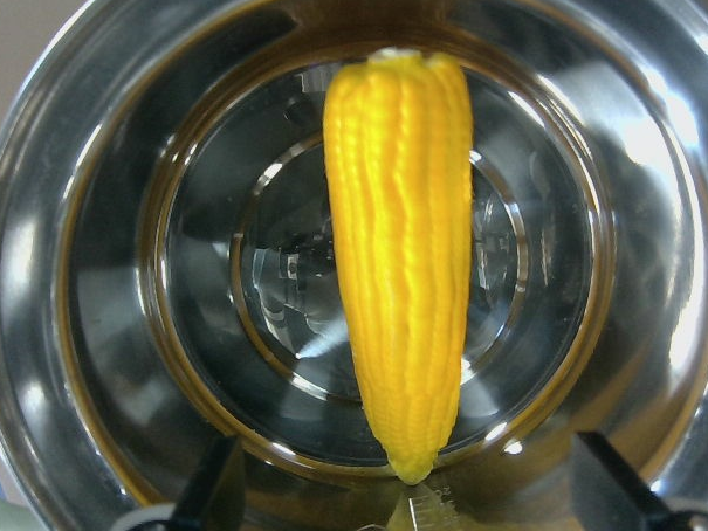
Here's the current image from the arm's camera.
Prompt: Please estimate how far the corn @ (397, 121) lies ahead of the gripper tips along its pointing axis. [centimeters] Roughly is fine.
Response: about 2 cm

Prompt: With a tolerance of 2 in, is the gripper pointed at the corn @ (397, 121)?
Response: no

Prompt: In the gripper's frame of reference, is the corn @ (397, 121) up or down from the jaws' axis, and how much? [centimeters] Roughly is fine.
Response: 10 cm up

